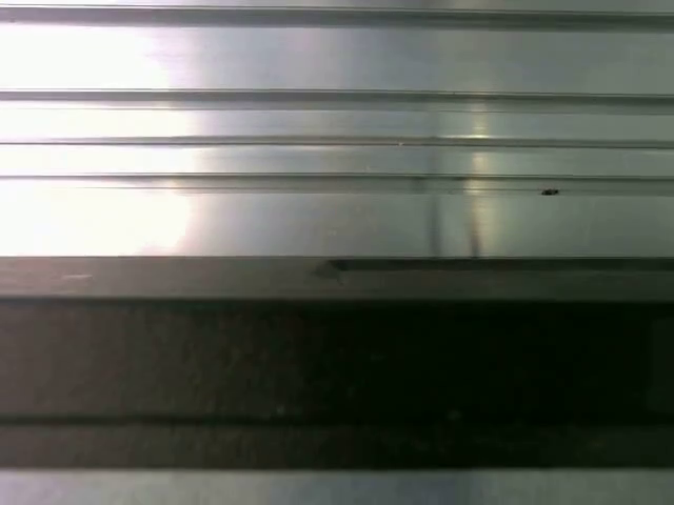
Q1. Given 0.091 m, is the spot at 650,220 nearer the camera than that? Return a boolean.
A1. false

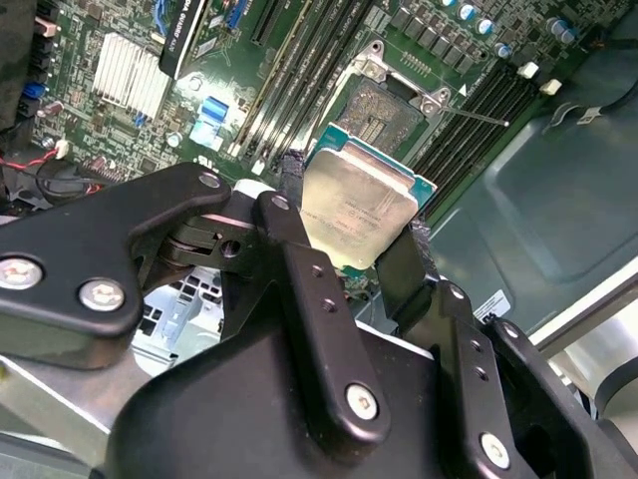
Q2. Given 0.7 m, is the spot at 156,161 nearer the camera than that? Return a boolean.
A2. true

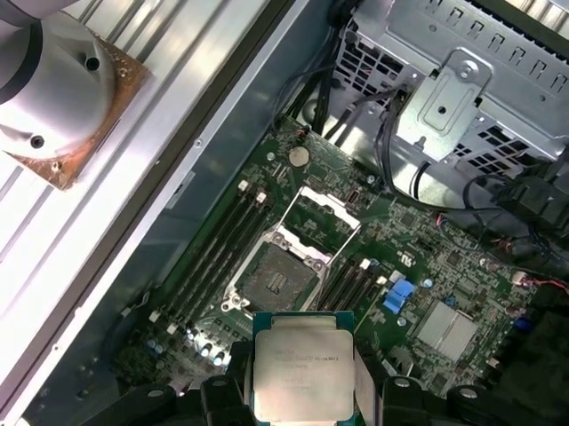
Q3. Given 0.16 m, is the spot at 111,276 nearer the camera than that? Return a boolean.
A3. false

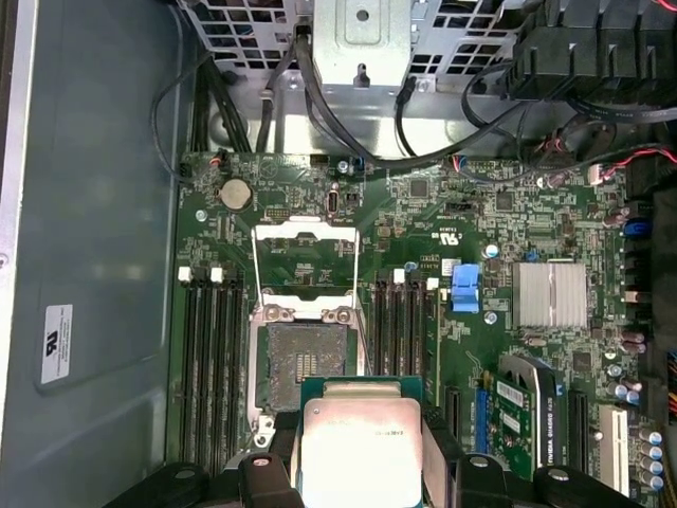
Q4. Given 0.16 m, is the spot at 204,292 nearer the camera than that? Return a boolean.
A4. false

